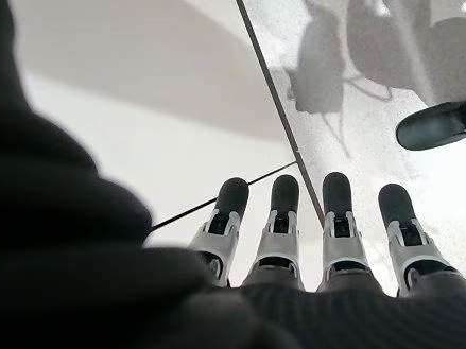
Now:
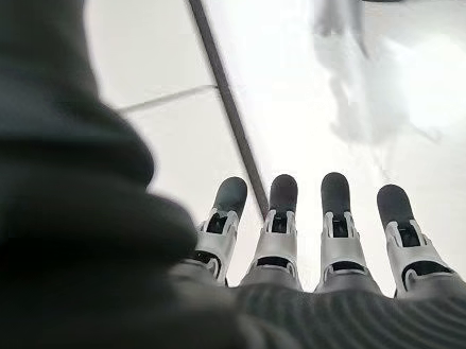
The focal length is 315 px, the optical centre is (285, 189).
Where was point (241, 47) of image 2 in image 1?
[330, 161]
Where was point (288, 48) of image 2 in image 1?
[380, 159]
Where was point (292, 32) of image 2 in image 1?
[384, 145]
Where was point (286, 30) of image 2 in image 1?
[377, 143]
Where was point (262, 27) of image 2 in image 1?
[353, 142]
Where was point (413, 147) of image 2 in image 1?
out of view
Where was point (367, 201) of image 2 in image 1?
out of view
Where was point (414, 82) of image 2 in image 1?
out of view
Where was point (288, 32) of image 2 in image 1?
[380, 145]
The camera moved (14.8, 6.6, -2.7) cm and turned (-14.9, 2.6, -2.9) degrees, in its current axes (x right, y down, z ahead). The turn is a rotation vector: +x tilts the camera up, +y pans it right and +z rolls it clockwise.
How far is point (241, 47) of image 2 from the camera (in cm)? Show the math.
Same point in image 1: (330, 161)
Lens distortion: small
Corrected for the turn = (330, 161) rotated by (14.9, -2.6, 2.9) degrees = (321, 77)
Shift in x = 321 − 241 = 80 px
Pixels from centre = 321 − 285 = 36 px
Depth = (focal length × move right − pixels from centre × move ahead) / shift = (315 × 14.8 − 36 × (-2.7)) / 80 = (4662 − (-97.2)) / 80 = 4759.2 / 80 = 59.5 cm
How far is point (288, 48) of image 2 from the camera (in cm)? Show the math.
Same point in image 1: (380, 159)
Lens distortion: small
Corrected for the turn = (380, 159) rotated by (14.9, -2.6, 2.9) degrees = (373, 78)
Shift in x = 373 − 288 = 85 px
Pixels from centre = 373 − 285 = 88 px
Depth = (focal length × move right − pixels from centre × move ahead) / shift = (315 × 14.8 − 88 × (-2.7)) / 85 = (4662 − (-237.6)) / 85 = 4899.6 / 85 = 57.6 cm
